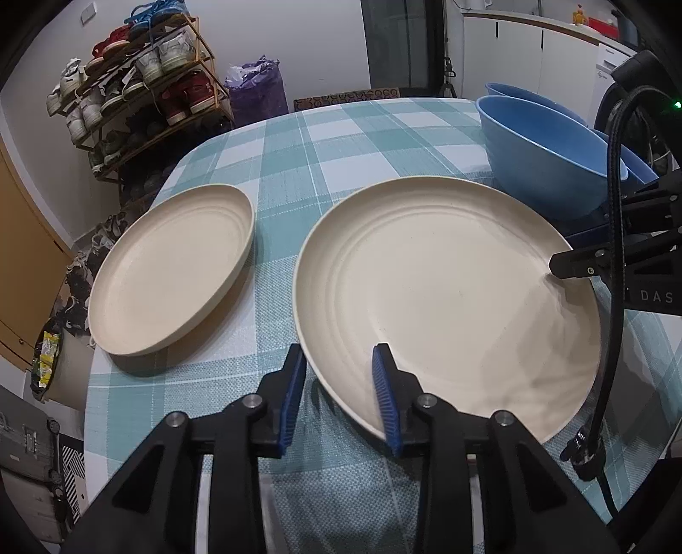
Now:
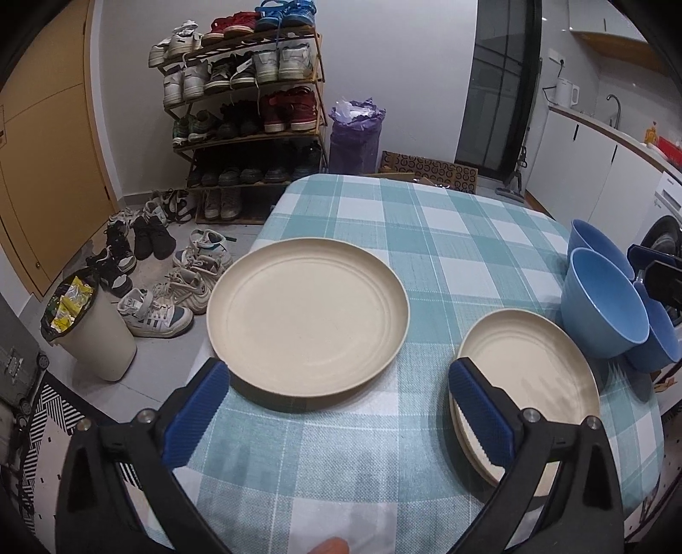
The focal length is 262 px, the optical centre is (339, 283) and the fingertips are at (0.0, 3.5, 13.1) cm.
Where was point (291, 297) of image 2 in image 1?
[158, 259]
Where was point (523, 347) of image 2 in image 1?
[437, 224]
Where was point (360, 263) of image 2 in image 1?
[217, 199]
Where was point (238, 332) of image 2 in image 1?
[117, 312]
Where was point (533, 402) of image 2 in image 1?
[464, 294]
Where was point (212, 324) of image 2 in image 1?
[93, 315]
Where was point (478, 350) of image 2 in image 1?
[358, 242]
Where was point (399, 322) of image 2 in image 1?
[247, 233]
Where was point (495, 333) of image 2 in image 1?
[384, 215]
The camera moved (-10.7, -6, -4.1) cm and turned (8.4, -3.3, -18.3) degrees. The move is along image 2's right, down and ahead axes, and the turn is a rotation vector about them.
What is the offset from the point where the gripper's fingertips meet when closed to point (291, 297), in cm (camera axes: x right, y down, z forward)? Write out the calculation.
Match in image 1: (158, 259)
Lens distortion: too large to triangulate
Estimated depth ≈ 27.3 cm
Right of the camera = (x - centre x) * depth / focal length = (291 - 339) * 27.3 / 262 = -5.0 cm
Down from the camera = (y - centre y) * depth / focal length = (297 - 283) * 27.3 / 262 = 1.5 cm
From the fingertips = (right, down, depth) - fingertips = (-5.0, 1.5, 27.3) - (0.0, 3.5, 13.1) = (-5.0, -2.0, 14.2) cm
Is that point where the fingertips would close? no
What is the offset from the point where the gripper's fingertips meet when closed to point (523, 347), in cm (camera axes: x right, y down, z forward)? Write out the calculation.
Match in image 1: (437, 224)
Lens distortion: too large to triangulate
Estimated depth ≈ 22.5 cm
Right of the camera ≈ 19.9 cm
Down from the camera ≈ 7.0 cm
From the fingertips = (right, down, depth) - fingertips = (19.9, 7.0, 22.5) - (0.0, 3.5, 13.1) = (19.9, 3.5, 9.4) cm
Is that point where the fingertips would close? no
